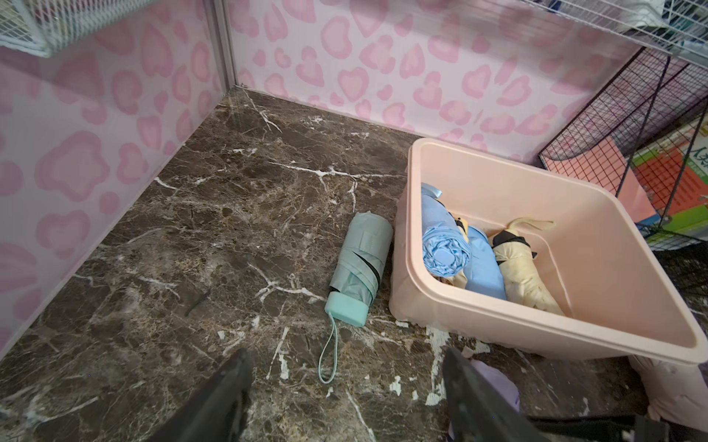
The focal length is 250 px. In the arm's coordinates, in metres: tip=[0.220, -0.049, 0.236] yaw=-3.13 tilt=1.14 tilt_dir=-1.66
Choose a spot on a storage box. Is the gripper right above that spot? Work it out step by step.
Storage box: pixel (606, 280)
Where the gripper would land: (300, 402)
Error right in the image ≈ 0.362 m
Error up in the image ≈ 0.117 m
Image right, in the arm's axes = (cos(yaw), sin(yaw)) = (cos(-3.13), sin(-3.13)) = (-1.000, -0.012)
Image up, in the arm's axes = (-sin(yaw), cos(yaw)) = (0.012, -1.000)
Move = error right · image right + error up · image up = 0.362 · (-1.000, -0.012) + 0.117 · (0.012, -1.000) = (-0.361, -0.121) m
New position = tip + move = (0.220, -0.049) + (-0.361, -0.121) = (-0.141, -0.170) m
Length of the move = √((-0.361)² + (-0.121)²) = 0.381 m
Lined up (within 0.02 m)? 0.381 ≥ 0.02, so no
